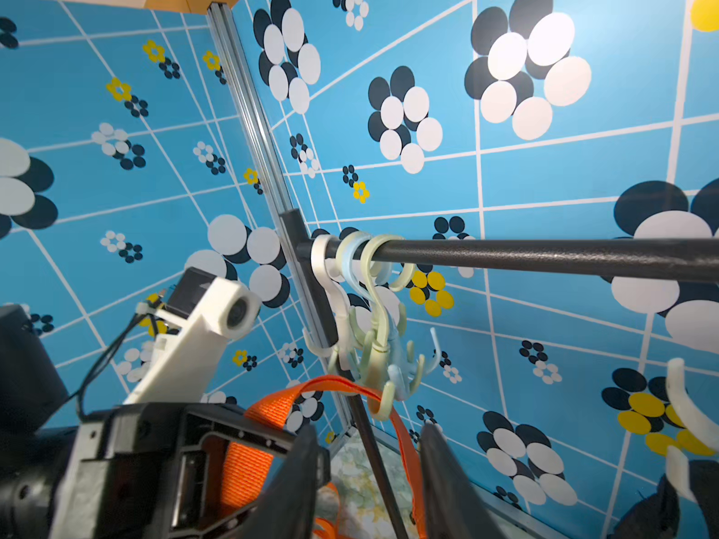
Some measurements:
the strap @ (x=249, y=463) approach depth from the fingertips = 4.1 centimeters
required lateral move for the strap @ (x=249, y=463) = Left
